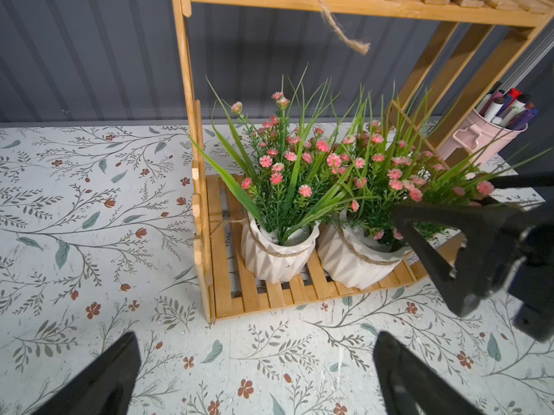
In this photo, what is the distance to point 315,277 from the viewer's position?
1.067 ft

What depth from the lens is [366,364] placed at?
0.983 feet

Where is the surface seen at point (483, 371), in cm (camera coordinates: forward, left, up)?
(32.4, -25.6, -19.2)

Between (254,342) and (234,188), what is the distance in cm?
18.1

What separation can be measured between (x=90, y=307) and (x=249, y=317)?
0.192 m

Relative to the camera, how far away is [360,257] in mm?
273

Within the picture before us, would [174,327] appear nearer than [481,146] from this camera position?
Yes

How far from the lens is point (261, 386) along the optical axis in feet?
0.864

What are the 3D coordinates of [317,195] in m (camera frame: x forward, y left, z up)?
(0.241, -0.039, 0.011)

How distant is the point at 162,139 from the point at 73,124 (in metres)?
0.174

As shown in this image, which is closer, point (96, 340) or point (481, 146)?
point (96, 340)

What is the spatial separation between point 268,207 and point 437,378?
7.06 inches

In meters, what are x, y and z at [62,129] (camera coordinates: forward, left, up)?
(0.406, 0.396, 0.135)

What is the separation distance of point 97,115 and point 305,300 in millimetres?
516

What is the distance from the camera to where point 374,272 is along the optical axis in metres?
0.287

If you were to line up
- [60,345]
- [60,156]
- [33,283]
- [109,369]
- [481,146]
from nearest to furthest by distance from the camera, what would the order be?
[109,369] < [60,345] < [33,283] < [60,156] < [481,146]

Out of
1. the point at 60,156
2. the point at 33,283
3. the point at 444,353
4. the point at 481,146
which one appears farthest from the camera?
the point at 481,146

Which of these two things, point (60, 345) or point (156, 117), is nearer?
point (60, 345)

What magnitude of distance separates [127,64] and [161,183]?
217 mm

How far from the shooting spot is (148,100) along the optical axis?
46.1 centimetres

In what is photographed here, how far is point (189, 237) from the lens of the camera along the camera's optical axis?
1.119ft

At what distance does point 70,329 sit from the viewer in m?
0.251

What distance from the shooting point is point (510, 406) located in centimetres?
30.8
